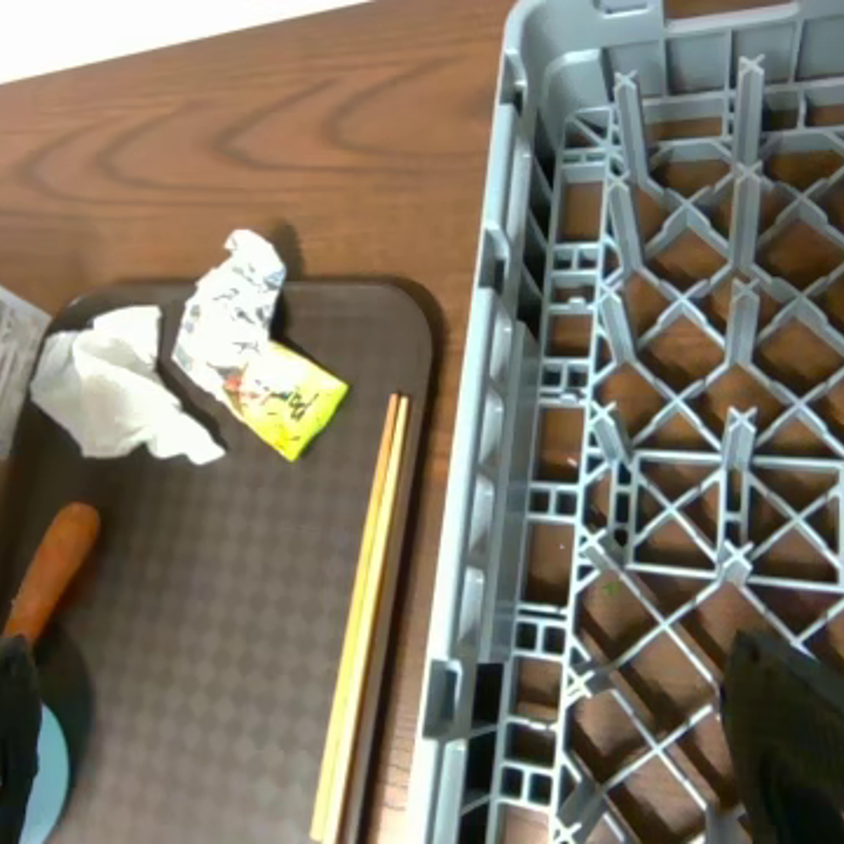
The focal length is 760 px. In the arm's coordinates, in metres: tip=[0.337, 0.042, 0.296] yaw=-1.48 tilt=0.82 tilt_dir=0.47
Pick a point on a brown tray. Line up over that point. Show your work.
Brown tray: at (195, 641)
Spot straight below the gripper: (625, 679)
Gap right in the picture ≈ -0.243 m
Gap up in the picture ≈ 0.019 m
Picture right, in the arm's axes = (cos(yaw), sin(yaw)) = (cos(-1.48), sin(-1.48)) = (0.091, -0.996)
Picture up, in the arm's axes = (-sin(yaw), cos(yaw)) = (0.996, 0.091)
Move = gap right * picture right + gap up * picture up = -0.243 * (0.091, -0.996) + 0.019 * (0.996, 0.091) = (-0.003, 0.244) m
Target = tip + move = (0.337, 0.042) + (-0.003, 0.244) = (0.334, 0.286) m
Distance to move = sqrt((-0.003)^2 + 0.244^2) = 0.244 m
Lined up to begin with (within 0.02 m)? 0.244 >= 0.02, so no
